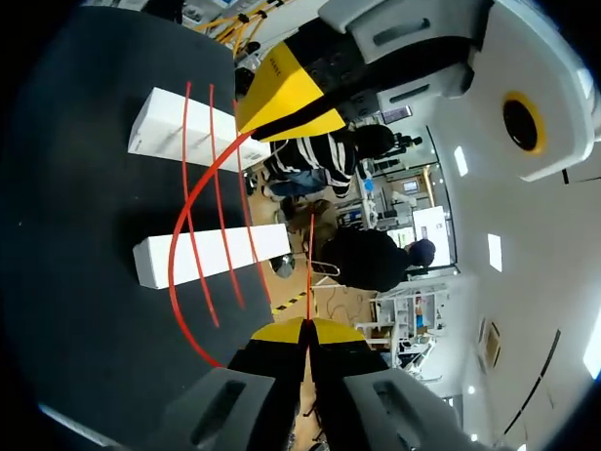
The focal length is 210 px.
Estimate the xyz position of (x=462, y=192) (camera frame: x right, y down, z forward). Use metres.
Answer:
(3.685, -0.776, 3.571)

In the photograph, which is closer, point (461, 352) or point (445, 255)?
point (445, 255)

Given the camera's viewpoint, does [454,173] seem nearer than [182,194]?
No

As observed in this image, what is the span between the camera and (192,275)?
0.232 metres

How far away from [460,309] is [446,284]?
716 mm

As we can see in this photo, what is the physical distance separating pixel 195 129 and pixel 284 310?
1.688 meters

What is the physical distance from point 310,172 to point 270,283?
935 millimetres

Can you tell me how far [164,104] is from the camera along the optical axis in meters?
0.213

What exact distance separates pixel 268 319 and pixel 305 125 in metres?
0.481

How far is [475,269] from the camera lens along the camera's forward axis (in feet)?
10.545

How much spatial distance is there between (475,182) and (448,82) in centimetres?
429.7

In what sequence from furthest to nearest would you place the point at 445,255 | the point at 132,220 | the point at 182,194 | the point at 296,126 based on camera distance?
the point at 445,255 → the point at 182,194 → the point at 132,220 → the point at 296,126

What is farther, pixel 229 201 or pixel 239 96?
pixel 239 96

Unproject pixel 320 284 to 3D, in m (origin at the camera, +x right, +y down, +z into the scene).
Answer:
(0.216, 0.646, 2.181)

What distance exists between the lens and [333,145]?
1.086 m

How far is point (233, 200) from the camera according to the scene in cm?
46.4

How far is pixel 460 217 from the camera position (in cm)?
395.6

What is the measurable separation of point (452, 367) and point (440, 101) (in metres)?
6.325

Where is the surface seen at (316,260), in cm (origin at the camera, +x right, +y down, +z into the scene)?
(11.5, 24.9, 146.6)

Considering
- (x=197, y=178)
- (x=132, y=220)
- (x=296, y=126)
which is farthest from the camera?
(x=197, y=178)

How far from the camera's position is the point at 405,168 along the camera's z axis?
16.501 feet

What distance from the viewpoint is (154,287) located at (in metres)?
0.191

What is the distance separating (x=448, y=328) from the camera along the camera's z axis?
3.293m
